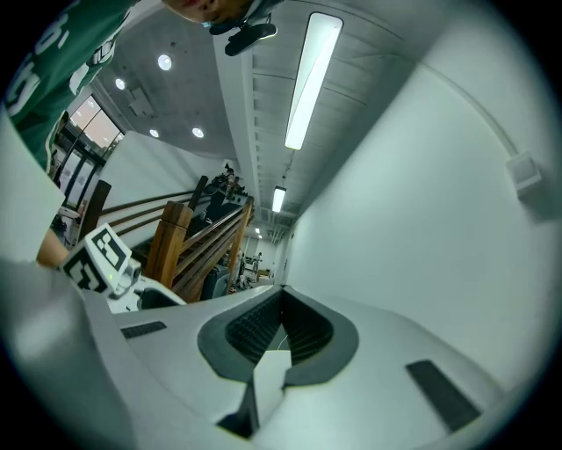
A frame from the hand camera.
Is it more than 0.2 m from the camera to pixel (394, 251)? (yes/no)
Answer: yes
Is pixel (242, 112) nearer the camera than pixel (231, 221), or is it the reverse?
Answer: pixel (242, 112)
Give the depth of pixel (182, 132) relative to the camera. Roughly is fine.
Answer: approximately 2.1 m
If you measured straight from pixel (285, 273) to pixel (343, 165) with a ruler, what would you get? Roughly is fine.
Answer: approximately 2.7 m
